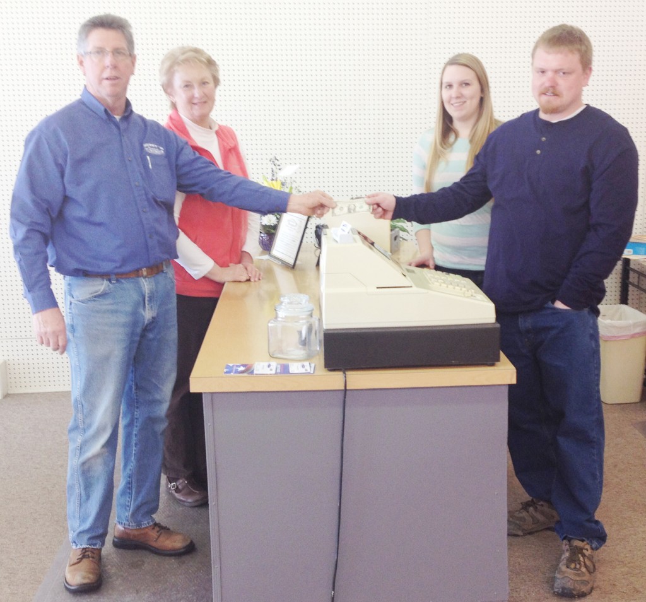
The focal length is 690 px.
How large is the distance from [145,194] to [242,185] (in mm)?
407

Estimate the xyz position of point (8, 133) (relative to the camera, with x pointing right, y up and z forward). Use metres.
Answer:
(-1.79, 0.95, 3.93)

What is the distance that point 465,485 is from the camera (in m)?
1.81

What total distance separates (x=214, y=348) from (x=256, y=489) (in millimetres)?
409

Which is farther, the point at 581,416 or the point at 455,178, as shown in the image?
the point at 455,178

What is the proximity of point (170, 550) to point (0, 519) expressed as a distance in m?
0.81

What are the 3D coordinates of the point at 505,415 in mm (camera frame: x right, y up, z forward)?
(468, -295, 1776)

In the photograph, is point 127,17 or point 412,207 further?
point 127,17

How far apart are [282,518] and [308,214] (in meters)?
1.10

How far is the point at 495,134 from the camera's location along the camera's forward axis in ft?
7.55

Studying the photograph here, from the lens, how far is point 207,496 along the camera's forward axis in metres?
2.88

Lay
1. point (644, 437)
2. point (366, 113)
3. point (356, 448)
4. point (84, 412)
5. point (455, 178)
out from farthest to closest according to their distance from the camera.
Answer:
point (366, 113), point (644, 437), point (455, 178), point (84, 412), point (356, 448)

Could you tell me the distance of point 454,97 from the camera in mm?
2680

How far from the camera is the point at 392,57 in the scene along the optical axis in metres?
3.98

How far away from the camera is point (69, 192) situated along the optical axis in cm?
206

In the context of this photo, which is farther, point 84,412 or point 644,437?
point 644,437

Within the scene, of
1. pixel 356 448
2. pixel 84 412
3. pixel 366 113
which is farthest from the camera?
pixel 366 113

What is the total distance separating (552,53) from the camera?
2.02 m

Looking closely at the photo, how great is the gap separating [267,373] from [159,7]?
9.55 ft

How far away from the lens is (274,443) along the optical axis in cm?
178

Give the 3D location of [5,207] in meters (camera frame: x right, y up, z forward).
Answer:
(-1.84, 0.54, 4.01)

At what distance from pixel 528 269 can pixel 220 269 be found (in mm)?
1136

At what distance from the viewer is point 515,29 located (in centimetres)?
396
